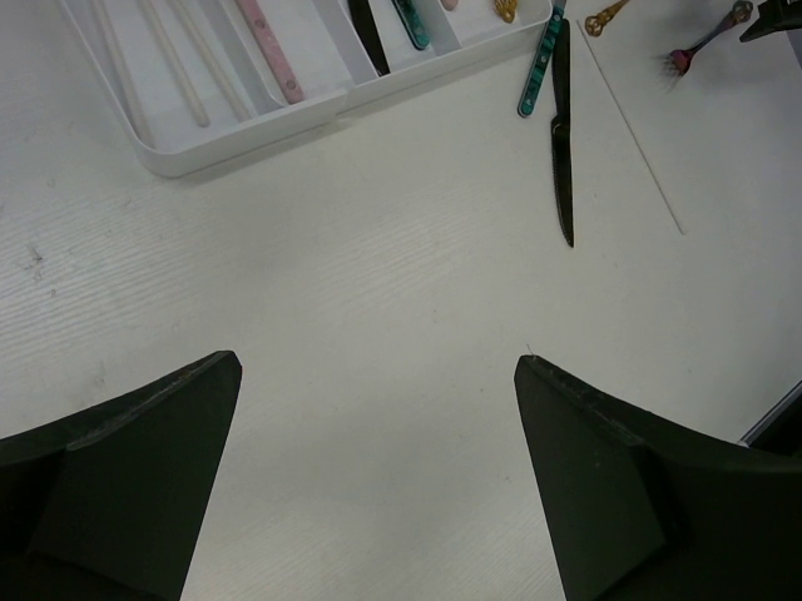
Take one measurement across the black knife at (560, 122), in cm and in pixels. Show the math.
True size ≈ 18.9 cm
Edges: (559, 32), (563, 232)
Apparent size = √((563 − 559)² + (232 − 32)²) = 200 px
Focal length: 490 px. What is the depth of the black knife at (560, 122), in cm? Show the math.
Depth = focal length × true size ÷ apparent size = 490 × 18.9 ÷ 200 = 46.3 cm
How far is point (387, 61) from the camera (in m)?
0.381
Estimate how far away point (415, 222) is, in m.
0.382
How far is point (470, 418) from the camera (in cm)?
38.3
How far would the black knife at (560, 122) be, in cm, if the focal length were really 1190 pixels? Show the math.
Depth = focal length × true size ÷ apparent size = 1190 × 18.9 ÷ 200 = 112.5 cm
